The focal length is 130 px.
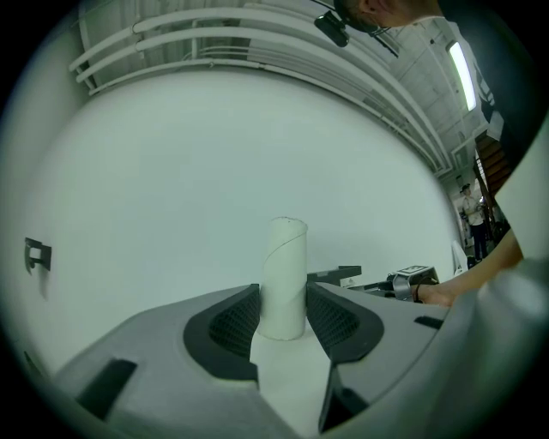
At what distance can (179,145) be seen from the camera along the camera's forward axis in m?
0.348

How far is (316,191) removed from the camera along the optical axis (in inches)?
17.48

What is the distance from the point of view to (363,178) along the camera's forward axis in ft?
1.901

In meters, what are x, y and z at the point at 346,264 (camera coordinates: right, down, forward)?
(0.223, 0.148, 0.387)

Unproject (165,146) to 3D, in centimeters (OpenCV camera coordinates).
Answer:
(-39.4, -25.9, 33.2)

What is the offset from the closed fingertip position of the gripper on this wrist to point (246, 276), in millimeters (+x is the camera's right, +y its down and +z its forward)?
(-84, 82, 180)

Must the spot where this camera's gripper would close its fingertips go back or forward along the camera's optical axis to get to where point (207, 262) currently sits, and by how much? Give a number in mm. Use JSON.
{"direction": "forward", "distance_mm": 164}

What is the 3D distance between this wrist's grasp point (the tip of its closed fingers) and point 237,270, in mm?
218

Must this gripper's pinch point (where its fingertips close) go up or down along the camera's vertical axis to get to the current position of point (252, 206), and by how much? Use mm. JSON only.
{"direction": "up", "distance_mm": 91}

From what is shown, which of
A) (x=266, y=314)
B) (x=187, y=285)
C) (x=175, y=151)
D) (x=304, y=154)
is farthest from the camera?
(x=304, y=154)

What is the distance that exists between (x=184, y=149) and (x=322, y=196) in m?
0.507

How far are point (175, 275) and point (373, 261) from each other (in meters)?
0.640

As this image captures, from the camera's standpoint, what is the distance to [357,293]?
0.257 ft

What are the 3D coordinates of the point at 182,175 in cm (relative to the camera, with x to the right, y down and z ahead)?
(-28.5, -13.2, 32.1)

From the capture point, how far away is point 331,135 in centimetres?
62.9

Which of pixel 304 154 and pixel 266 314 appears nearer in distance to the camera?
pixel 266 314

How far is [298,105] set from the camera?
66.2 cm

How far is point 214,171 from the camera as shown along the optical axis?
35.3cm

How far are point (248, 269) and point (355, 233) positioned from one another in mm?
393

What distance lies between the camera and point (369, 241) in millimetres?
452

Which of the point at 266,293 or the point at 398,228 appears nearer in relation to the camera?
the point at 266,293

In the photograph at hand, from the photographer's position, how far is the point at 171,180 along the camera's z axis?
1.008ft

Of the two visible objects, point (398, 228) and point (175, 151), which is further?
point (398, 228)

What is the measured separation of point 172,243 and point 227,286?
0.563 ft

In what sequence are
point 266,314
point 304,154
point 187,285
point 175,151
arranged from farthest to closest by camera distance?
1. point 304,154
2. point 175,151
3. point 187,285
4. point 266,314

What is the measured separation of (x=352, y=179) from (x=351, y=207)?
0.167 metres

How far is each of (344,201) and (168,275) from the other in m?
0.606
